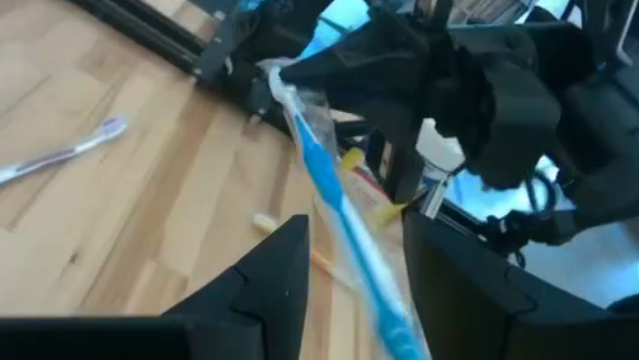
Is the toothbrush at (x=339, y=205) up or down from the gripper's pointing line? down
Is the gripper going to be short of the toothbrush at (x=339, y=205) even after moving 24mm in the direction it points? Yes
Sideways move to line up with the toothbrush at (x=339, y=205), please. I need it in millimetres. 4 to the left
